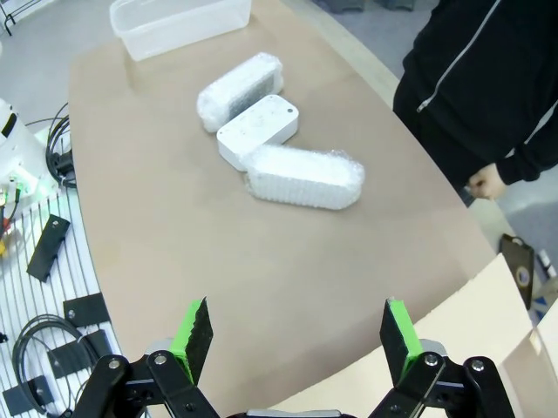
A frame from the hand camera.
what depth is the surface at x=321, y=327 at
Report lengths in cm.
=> 41 cm.
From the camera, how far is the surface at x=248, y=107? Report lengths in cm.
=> 51 cm.
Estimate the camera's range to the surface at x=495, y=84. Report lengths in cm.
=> 44 cm.
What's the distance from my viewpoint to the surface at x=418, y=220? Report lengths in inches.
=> 19 in.
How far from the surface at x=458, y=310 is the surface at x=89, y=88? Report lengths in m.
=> 0.79 m.
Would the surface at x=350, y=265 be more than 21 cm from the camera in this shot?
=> Yes.
